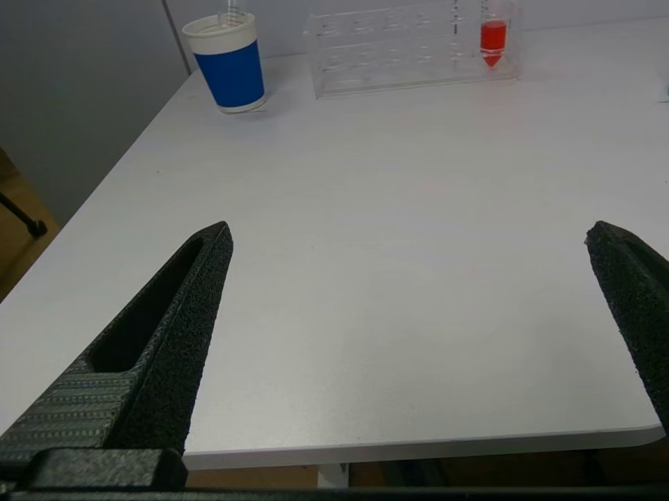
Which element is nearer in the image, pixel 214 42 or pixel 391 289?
pixel 391 289

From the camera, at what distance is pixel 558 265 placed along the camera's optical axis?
280 mm

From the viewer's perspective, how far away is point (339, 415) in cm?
23.0

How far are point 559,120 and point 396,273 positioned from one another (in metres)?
0.26

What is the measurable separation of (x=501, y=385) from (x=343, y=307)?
105 millimetres

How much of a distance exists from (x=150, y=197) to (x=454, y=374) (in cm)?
32.0

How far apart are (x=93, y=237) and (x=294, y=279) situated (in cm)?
19.0

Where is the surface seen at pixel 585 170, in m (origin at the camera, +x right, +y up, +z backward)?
(0.208, 0.066, -0.353)

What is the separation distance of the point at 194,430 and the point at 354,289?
123 mm

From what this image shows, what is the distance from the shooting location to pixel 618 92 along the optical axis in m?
0.45

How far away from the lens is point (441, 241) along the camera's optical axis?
31.6 cm

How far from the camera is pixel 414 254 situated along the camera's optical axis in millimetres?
311

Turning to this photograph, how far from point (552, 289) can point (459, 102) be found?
0.943 feet

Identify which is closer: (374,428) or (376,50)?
(374,428)

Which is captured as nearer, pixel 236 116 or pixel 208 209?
pixel 208 209

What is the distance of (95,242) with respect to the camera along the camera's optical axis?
1.253ft

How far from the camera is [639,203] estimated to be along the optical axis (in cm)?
31.3

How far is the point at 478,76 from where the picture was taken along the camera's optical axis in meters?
0.53

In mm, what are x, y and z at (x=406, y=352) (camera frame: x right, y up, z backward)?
(41, -57, -251)

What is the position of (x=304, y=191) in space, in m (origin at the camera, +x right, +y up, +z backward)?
(-0.025, 0.052, -0.394)

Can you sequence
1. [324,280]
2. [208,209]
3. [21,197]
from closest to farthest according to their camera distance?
[324,280] → [208,209] → [21,197]

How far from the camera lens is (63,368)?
0.28 meters

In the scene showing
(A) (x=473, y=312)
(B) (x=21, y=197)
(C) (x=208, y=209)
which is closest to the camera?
(A) (x=473, y=312)
